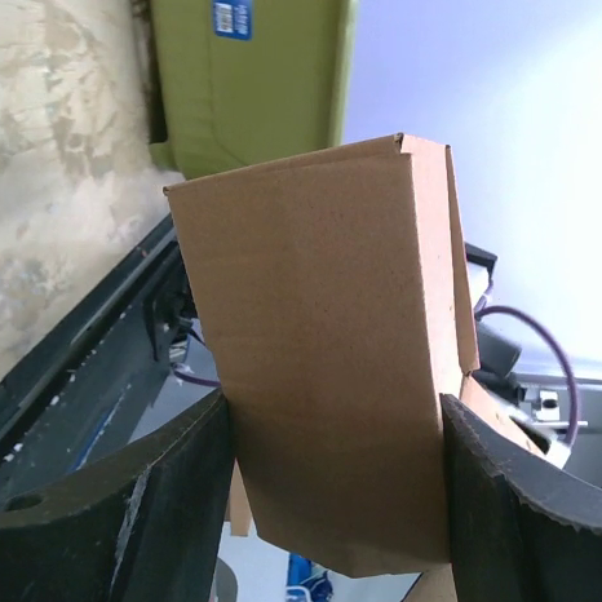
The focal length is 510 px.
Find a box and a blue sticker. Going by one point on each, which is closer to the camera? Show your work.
Box: pixel (324, 255), depth ≈ 10.1 cm
Blue sticker: pixel (239, 26), depth ≈ 36.2 cm
Comparison: 10.1 < 36.2
Closer: box
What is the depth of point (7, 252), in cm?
25.5
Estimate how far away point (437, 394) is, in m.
0.107
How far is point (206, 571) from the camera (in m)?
0.108
